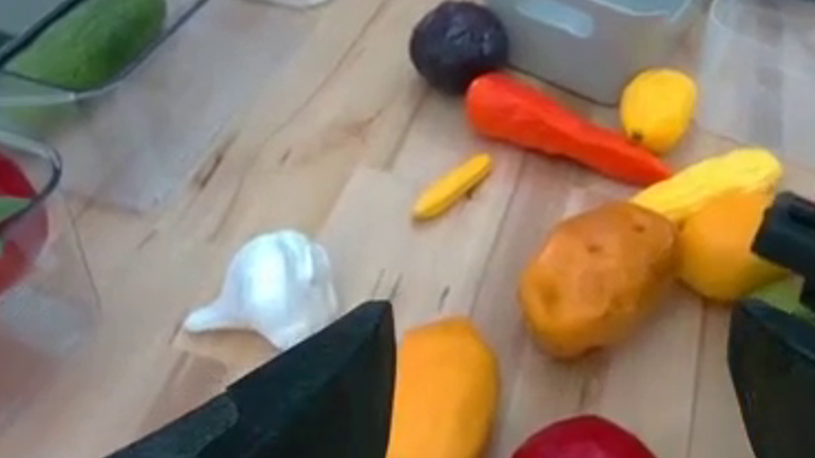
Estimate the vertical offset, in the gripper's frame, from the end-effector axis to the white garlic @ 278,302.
You'd move 9.2 cm down.
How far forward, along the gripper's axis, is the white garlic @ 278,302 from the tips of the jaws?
Around 19.3 cm to go.
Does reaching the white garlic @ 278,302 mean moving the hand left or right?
It's left for the white garlic @ 278,302.
